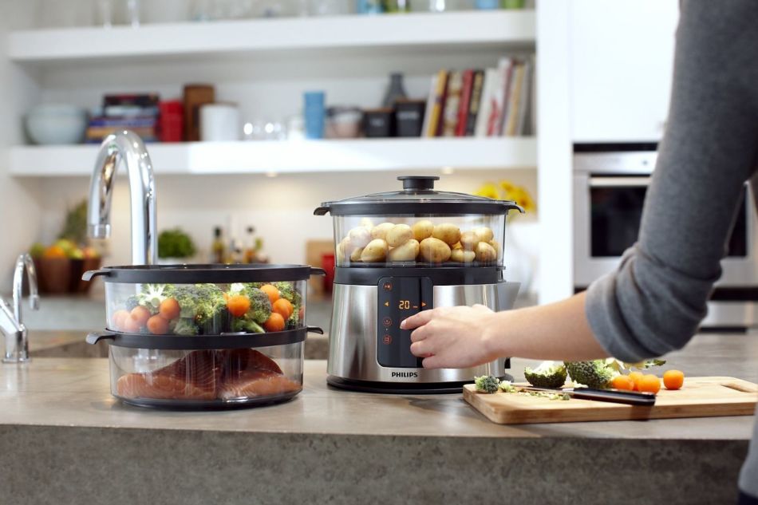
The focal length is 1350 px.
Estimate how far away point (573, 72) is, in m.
3.931
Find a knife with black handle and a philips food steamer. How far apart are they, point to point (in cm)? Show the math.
Knife with black handle: pixel (602, 394), depth: about 167.7 cm
Philips food steamer: pixel (411, 280), depth: about 182.1 cm
Offset in the image plane: about 27.3 cm
Depth offset = 182.1 - 167.7 = 14.4 cm
Distance = sqrt(offset in the image plane^2 + depth offset^2) = sqrt(27.3^2 + 14.4^2) = 30.9 cm
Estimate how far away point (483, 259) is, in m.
1.858
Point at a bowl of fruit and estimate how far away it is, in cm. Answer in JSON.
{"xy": [66, 256], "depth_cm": 435.7}
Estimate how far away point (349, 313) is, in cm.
185.8
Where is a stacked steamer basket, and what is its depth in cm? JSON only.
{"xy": [206, 333], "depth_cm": 168.9}
